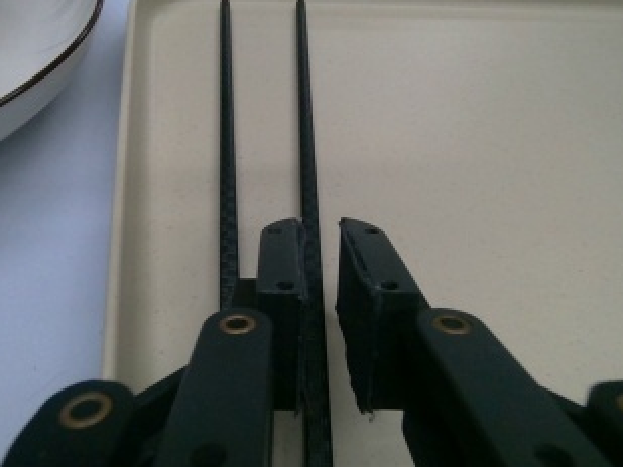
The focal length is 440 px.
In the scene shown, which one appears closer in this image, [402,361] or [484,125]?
[402,361]

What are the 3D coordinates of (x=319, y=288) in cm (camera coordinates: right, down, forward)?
(0.2, 1.3, 10.2)

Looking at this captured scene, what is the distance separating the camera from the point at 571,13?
24.7 centimetres

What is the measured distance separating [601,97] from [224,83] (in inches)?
6.45

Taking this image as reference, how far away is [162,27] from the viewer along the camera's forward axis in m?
0.18

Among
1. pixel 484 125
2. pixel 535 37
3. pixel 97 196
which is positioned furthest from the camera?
pixel 535 37

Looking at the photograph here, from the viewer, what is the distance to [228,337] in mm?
66

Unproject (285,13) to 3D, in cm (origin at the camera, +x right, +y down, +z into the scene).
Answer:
(-1.3, -10.3, 20.3)

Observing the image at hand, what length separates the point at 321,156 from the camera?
0.15 meters

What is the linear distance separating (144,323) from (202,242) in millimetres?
27

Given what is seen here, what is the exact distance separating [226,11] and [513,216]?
14.5 cm

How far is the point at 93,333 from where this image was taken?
0.10 metres

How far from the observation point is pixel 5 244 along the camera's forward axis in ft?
0.37

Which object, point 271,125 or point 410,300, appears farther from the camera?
point 271,125

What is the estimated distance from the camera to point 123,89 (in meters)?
0.14

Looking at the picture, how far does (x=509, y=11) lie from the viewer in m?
0.24

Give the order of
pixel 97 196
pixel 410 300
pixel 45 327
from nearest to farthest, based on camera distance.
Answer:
pixel 410 300
pixel 45 327
pixel 97 196

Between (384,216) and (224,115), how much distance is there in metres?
0.07

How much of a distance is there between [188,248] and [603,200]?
0.14 meters

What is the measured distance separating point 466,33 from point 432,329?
194 mm

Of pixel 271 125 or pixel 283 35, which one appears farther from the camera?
pixel 283 35

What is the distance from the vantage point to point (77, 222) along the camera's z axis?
0.12 metres

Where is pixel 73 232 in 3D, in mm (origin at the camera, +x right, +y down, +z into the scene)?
(-68, 0, 118)
